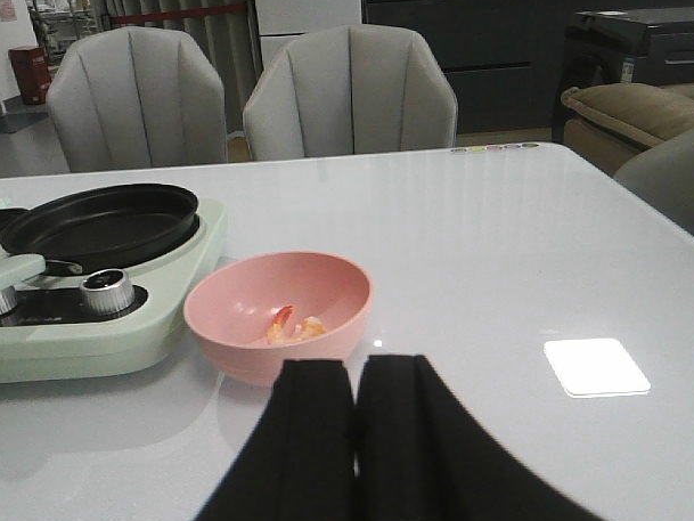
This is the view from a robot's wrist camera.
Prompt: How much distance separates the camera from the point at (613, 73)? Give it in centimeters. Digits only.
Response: 173.2

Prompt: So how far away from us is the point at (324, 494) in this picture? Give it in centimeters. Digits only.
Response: 7.6

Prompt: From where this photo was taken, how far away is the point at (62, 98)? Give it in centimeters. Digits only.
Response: 155.1

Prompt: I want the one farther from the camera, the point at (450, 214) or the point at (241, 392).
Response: point at (450, 214)

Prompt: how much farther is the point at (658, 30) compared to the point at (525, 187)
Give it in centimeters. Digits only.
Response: 84.4

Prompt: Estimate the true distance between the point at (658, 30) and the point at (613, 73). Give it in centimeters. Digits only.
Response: 18.6

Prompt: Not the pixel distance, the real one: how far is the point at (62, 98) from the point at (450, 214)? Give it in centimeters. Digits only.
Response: 133.6

